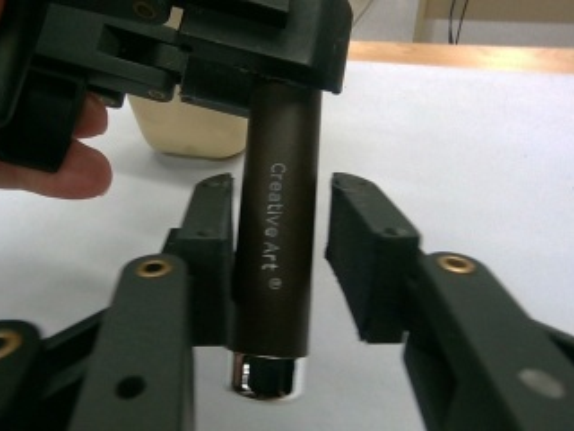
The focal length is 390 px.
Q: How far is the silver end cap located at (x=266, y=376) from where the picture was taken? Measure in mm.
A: 91 mm from the camera.
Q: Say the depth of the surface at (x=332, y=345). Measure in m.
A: Depth: 0.168 m.
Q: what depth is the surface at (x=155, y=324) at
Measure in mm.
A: Roughly 59 mm from the viewpoint.
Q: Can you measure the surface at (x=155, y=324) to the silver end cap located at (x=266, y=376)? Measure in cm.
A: About 4.1 cm apart.
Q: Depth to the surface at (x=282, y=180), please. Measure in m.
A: The camera is 0.091 m from the surface at (x=282, y=180).
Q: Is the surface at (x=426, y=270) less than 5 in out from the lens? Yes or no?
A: yes
